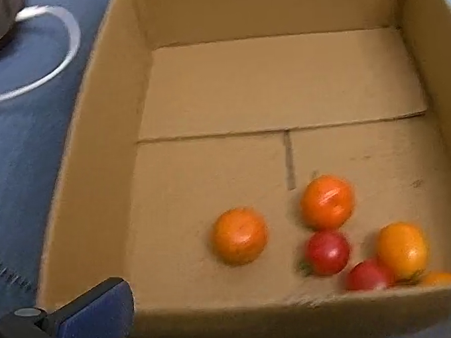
<question>Would you say the red tomato at x=327, y=252 is wider than 1.3 cm?</question>
<answer>yes</answer>
<question>Check which of the red tomato at x=327, y=252 and the cardboard box is farther from the camera. Reply in plain English.</question>
<answer>Farther: the cardboard box</answer>
<question>Quick check: how far is the red tomato at x=327, y=252 from the cardboard box at x=242, y=75? No need to be exact. Reply in plain English.</question>
<answer>The distance is about 22 cm.</answer>
